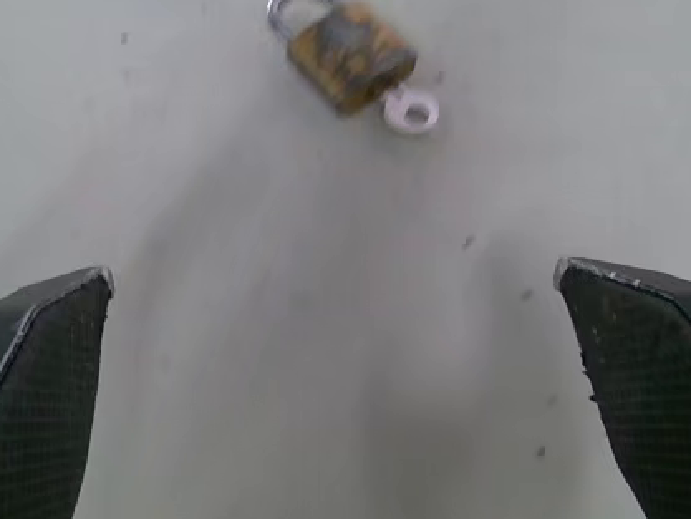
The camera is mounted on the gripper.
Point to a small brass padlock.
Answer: x=350, y=57
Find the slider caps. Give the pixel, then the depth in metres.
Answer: Not in this picture.
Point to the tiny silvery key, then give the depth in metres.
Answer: x=411, y=111, 0.151 m
